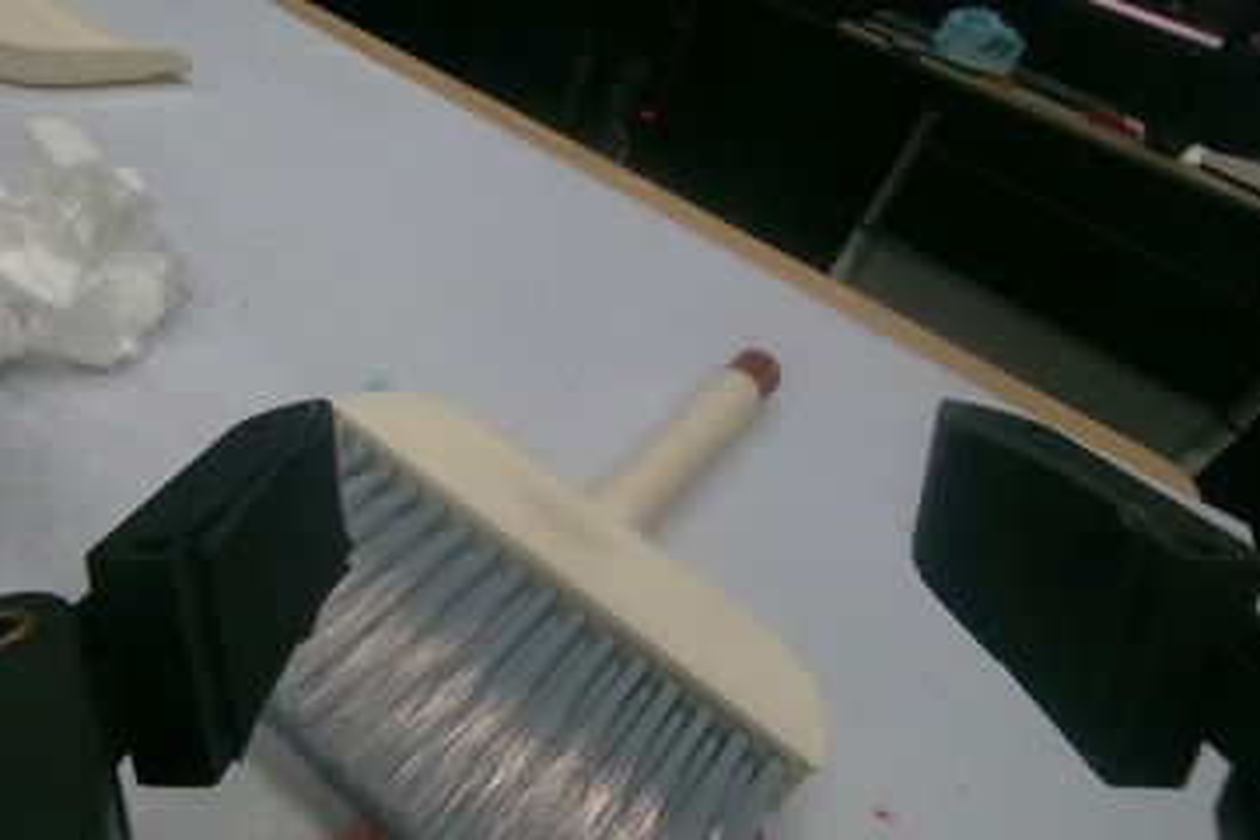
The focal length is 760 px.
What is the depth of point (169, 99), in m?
0.396
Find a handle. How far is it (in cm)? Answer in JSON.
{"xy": [677, 453], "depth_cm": 27.4}
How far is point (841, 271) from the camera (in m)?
1.652
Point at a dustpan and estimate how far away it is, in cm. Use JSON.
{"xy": [78, 54], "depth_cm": 36.7}
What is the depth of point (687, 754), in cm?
17.4
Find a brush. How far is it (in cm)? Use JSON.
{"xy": [432, 708], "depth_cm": 16.8}
